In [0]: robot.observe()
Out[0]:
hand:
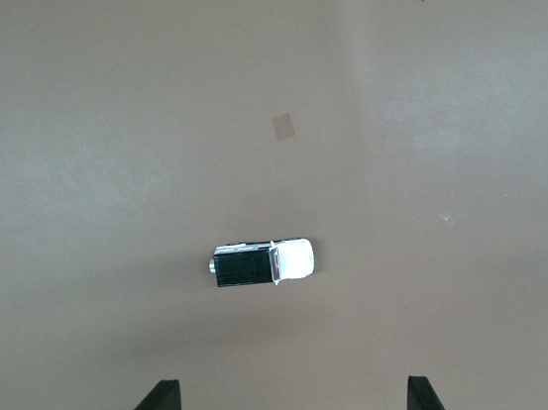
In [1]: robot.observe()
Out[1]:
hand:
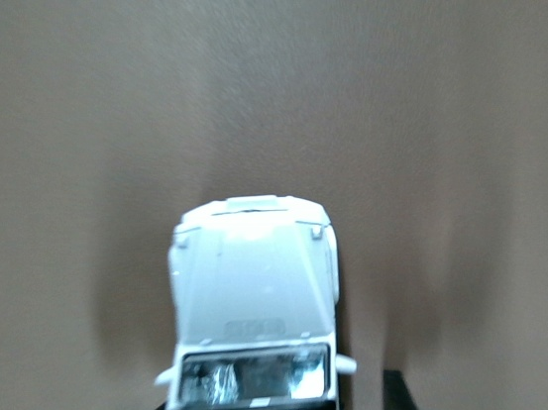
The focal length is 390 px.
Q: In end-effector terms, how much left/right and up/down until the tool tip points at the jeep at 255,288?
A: Move the gripper 9 mm to the left and 53 mm up.
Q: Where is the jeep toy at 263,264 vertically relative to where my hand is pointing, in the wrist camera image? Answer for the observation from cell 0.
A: Estimate: 6 mm up.
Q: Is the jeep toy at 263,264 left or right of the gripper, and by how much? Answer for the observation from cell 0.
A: Looks like 62 mm to the left.
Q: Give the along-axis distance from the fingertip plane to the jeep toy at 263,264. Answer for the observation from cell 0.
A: About 319 mm, forward only.
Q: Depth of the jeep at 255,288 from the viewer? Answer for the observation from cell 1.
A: The jeep at 255,288 sits about 113 mm away.
